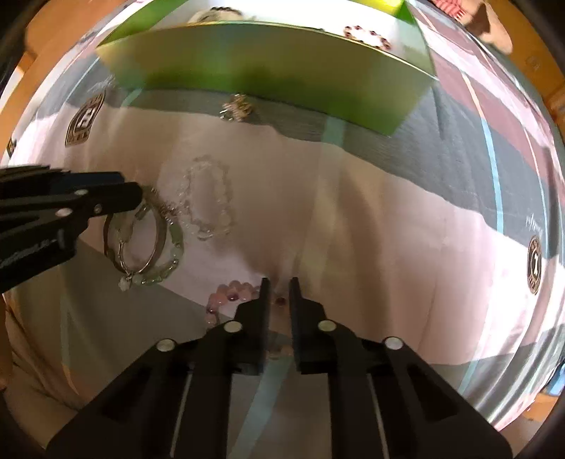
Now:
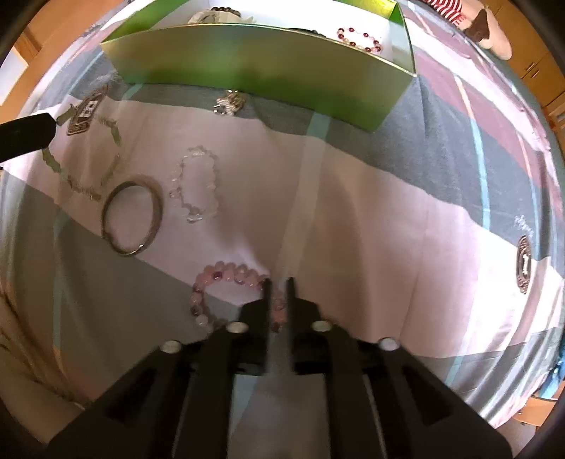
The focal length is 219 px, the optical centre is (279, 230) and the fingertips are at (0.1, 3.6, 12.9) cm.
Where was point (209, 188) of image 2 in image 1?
[220, 201]
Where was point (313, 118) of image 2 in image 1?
[328, 122]
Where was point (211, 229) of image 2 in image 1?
[224, 247]
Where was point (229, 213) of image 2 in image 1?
[241, 228]
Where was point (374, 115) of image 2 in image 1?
[390, 118]
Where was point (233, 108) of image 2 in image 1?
[241, 114]
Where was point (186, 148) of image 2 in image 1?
[192, 158]
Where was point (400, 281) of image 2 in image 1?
[418, 290]
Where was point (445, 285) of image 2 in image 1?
[461, 292]
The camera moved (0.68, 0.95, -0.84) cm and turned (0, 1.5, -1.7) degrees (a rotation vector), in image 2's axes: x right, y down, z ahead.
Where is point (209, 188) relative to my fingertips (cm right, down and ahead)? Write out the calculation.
In image 1: (220, 201)
Lens distortion: too large to triangulate
Estimated depth ~ 14.3 cm
Right of the camera ~ -4.7 cm
Down from the camera ~ -2.9 cm
From the fingertips = (right, down, depth) - fingertips = (-4.7, -2.9, 14.3) - (0.1, 3.6, 12.9) = (-4.8, -6.5, 1.4) cm
Would closing now pinch that exact spot? no
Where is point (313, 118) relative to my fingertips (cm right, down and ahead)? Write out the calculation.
In image 1: (328, 122)
Lens distortion: too large to triangulate
Estimated depth ~ 15.5 cm
Right of the camera ~ 2.7 cm
Down from the camera ~ -8.9 cm
From the fingertips = (right, down, depth) - fingertips = (2.7, -8.9, 15.5) - (0.1, 3.6, 12.9) = (2.6, -12.5, 2.6) cm
Would closing now pinch that exact spot? no
